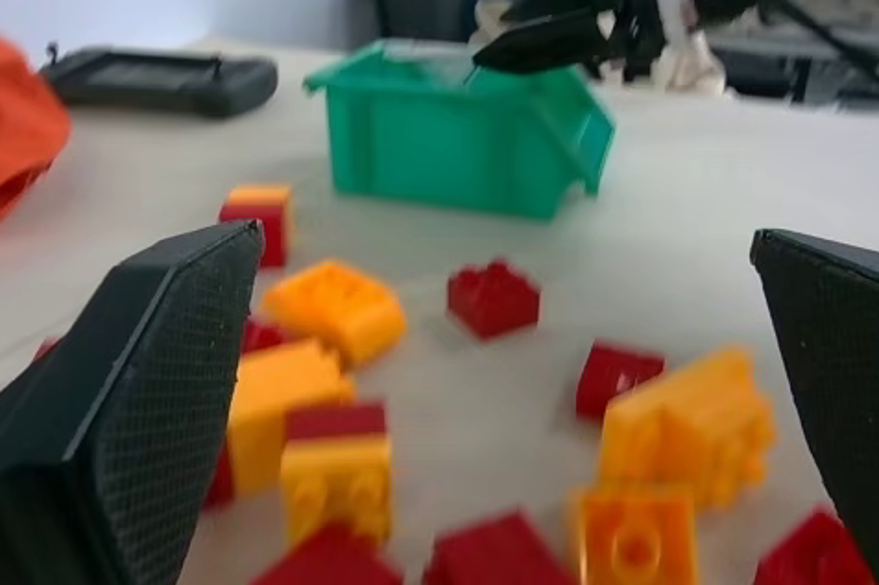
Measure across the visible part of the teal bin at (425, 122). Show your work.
Physical span ≈ 18.1 cm
Opposite edges: (327, 109), (607, 147)
Apparent span = √((607 - 327)² + (147 - 109)²) = 283 px
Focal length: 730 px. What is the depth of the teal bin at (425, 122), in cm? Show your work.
Depth = focal length × physical span / apparent span = 730 × 18.1 / 283 = 46.7 cm
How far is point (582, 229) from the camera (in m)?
0.430
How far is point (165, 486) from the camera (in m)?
0.068
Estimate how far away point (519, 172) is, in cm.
42.9
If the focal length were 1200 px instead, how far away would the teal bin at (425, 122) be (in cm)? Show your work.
Depth = focal length × physical span / apparent span = 1200 × 18.1 / 283 = 76.7 cm
